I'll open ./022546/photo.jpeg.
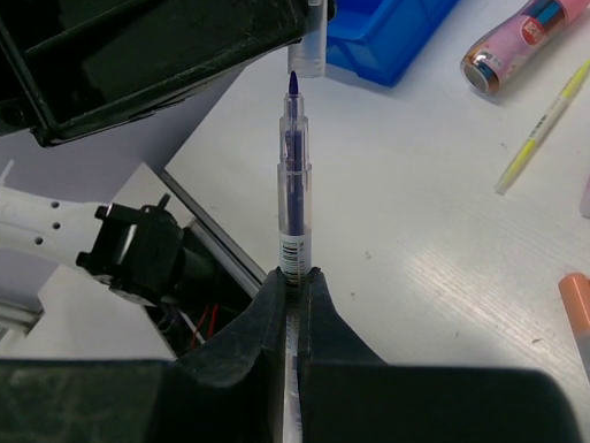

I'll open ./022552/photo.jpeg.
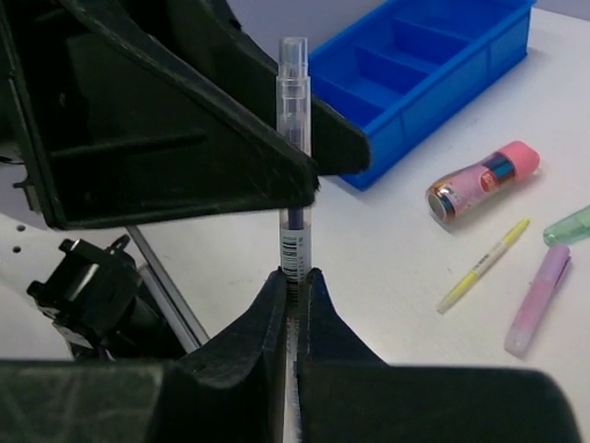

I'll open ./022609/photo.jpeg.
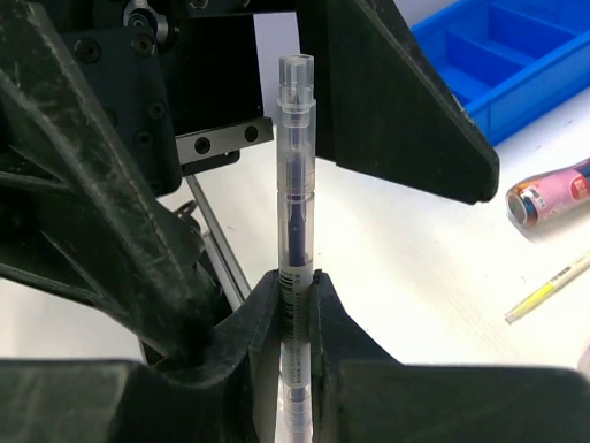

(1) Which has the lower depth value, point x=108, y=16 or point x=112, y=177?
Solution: Point x=112, y=177.
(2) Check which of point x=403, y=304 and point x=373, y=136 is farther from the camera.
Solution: Point x=403, y=304.
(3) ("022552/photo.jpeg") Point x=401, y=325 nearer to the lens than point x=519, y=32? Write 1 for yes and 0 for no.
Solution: 1
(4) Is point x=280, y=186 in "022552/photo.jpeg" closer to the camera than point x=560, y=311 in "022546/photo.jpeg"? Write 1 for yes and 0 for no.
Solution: 1
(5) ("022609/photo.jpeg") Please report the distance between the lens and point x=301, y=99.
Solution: 0.104 m.
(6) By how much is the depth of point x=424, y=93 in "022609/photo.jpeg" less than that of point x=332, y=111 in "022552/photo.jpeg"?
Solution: 0.039 m.
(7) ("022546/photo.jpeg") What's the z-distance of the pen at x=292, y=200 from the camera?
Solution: 0.131 m.
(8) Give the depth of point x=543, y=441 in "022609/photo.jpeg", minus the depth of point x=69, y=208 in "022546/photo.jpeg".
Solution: -0.388 m.
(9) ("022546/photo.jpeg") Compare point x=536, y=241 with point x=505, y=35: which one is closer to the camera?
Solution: Point x=536, y=241.
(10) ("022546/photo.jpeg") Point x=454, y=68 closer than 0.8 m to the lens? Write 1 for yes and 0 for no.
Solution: 1
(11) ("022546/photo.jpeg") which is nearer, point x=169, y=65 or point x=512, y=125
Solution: Point x=169, y=65.
